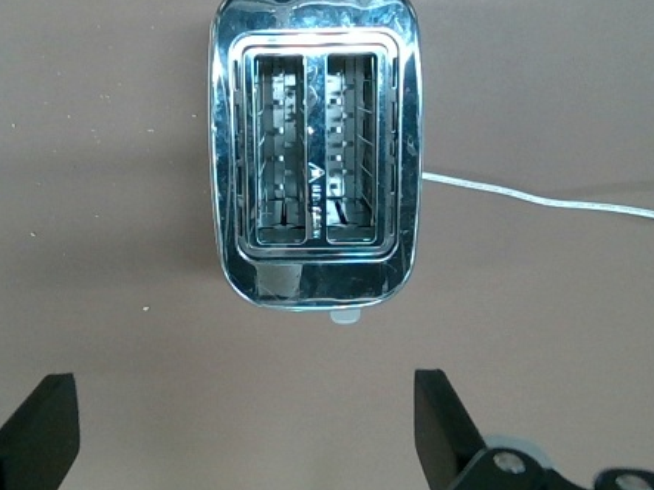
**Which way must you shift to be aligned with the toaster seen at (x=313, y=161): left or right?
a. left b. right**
b.

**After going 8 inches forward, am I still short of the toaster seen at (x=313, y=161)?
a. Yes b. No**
a.

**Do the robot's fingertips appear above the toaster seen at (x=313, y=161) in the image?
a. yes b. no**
b.

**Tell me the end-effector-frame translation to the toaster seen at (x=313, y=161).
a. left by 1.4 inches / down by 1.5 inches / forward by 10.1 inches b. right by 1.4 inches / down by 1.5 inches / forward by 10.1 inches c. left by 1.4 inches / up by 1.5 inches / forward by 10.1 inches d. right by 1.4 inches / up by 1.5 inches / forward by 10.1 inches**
d.

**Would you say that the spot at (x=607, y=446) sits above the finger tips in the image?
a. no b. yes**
a.

